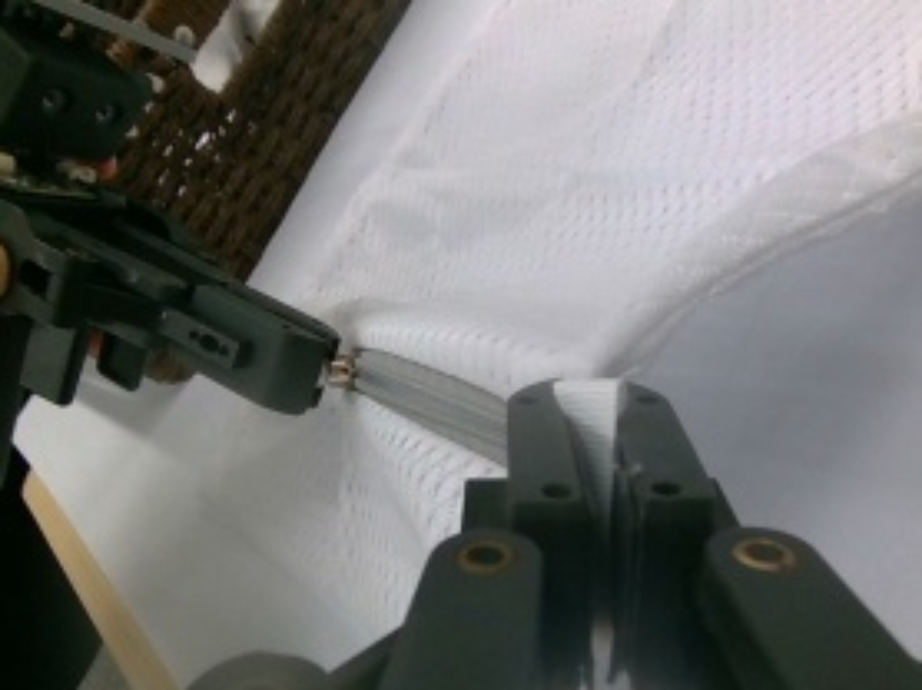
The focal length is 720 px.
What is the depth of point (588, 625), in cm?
8.4
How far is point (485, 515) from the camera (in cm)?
8.6
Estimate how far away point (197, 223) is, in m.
0.398
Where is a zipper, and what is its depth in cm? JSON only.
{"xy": [416, 389], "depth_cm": 18.2}
